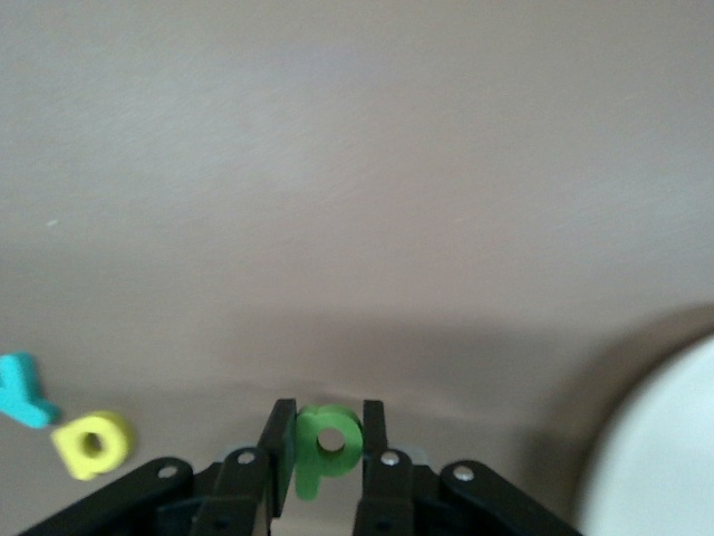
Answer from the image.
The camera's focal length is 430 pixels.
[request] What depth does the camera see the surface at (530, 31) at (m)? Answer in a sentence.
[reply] In this image, the depth of the surface at (530, 31) is roughly 0.184 m.
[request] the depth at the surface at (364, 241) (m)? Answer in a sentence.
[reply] The surface at (364, 241) is at a depth of 0.186 m.
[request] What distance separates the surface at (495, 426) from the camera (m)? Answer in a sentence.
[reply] The surface at (495, 426) has a depth from the camera of 0.193 m.
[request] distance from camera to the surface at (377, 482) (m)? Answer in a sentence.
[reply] The camera depth at the surface at (377, 482) is 0.107 m.
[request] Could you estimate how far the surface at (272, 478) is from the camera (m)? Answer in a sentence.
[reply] The estimated depth of the surface at (272, 478) from the camera is 0.123 m.
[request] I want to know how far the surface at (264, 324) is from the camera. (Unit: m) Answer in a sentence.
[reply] Relative to the camera, the surface at (264, 324) sits at a depth of 0.187 m.
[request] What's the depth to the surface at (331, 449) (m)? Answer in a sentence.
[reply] From where the picture was taken, the surface at (331, 449) is about 0.172 m away.
